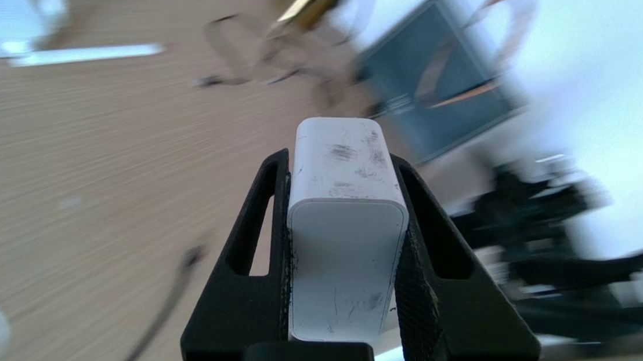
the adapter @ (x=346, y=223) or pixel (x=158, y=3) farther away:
Pixel (x=158, y=3).
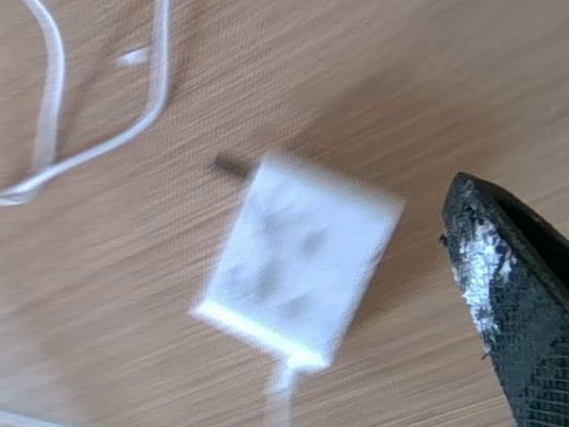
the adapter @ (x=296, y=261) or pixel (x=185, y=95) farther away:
Pixel (x=185, y=95).
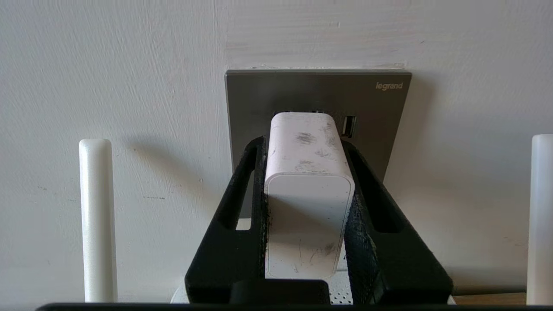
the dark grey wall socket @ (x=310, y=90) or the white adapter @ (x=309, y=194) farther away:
The dark grey wall socket.
